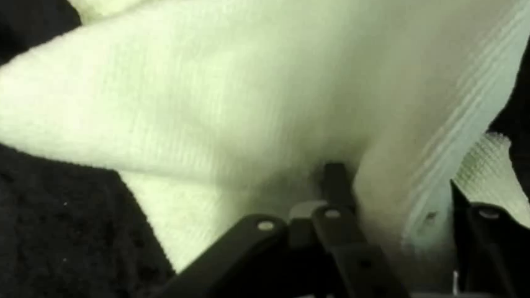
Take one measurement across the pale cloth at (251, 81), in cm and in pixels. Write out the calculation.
Real size ≈ 14.9 cm
Edge pixels: (8, 62), (506, 102)
Apparent size = √((506 - 8)² + (102 - 62)²) = 500 px
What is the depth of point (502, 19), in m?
0.128
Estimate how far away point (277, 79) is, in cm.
15.4
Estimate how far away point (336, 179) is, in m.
0.154
